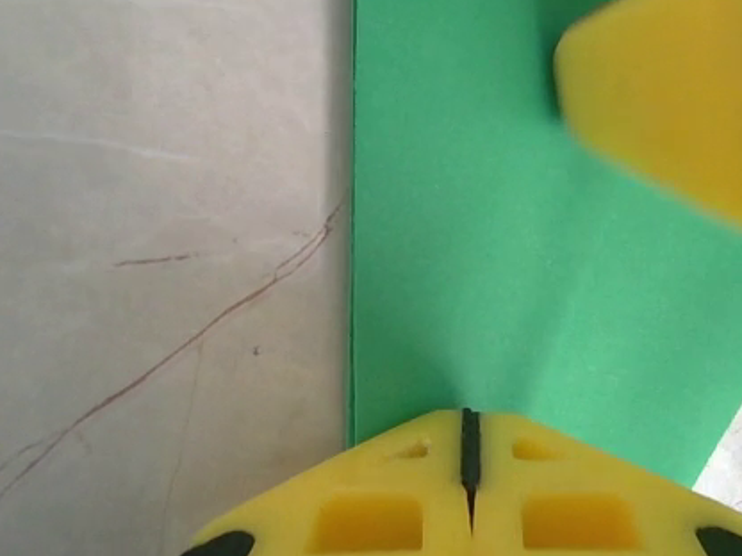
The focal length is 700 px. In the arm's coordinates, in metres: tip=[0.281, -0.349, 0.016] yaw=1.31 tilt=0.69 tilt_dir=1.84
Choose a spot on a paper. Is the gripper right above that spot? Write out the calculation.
Paper: pixel (528, 205)
Spot straight below the gripper: (457, 445)
Offset right in the picture ≈ 0.010 m
Offset up in the picture ≈ 0.033 m
Picture right, in the arm's axes = (cos(yaw), sin(yaw)) = (cos(1.31), sin(1.31)) = (0.258, 0.966)
Picture up, in the arm's axes = (-sin(yaw), cos(yaw)) = (-0.966, 0.258)
Move = offset right × picture right + offset up × picture up = 0.010 × (0.258, 0.966) + 0.033 × (-0.966, 0.258) = (-0.029, 0.018) m
Target = tip + move = (0.281, -0.349) + (-0.029, 0.018) = (0.252, -0.331) m
Length of the move = √((-0.029)² + 0.018²) = 0.034 m
Lined up (within 0.02 m)? 0.034 ≥ 0.02, so no
